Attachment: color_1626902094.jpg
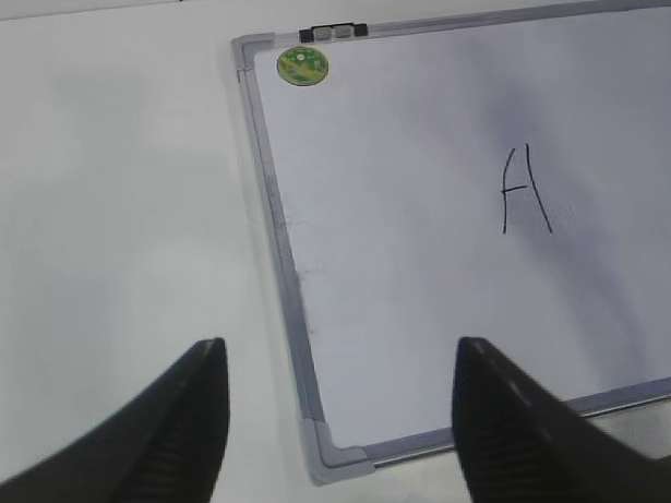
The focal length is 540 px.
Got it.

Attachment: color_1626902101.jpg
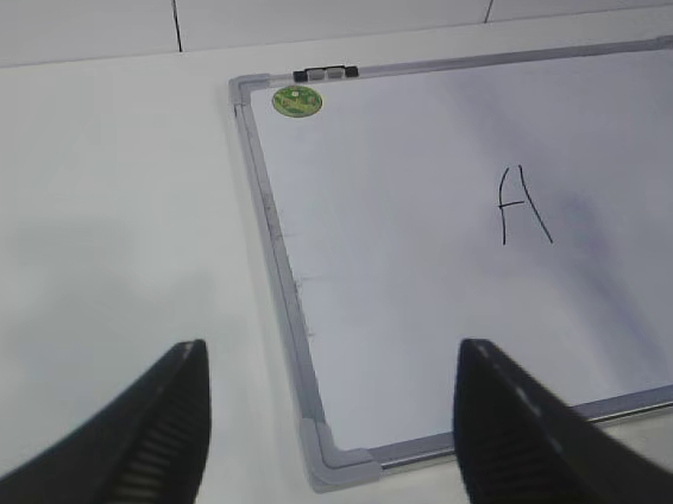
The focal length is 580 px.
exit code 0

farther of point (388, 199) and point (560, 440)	Point (388, 199)
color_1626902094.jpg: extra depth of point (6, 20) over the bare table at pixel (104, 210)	7.8 centimeters
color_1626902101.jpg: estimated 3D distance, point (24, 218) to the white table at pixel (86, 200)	5.3 centimeters
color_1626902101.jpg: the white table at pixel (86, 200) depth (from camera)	53.4 centimeters
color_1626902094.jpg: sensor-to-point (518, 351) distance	45.3 centimeters
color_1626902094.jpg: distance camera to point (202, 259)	46.5 centimeters
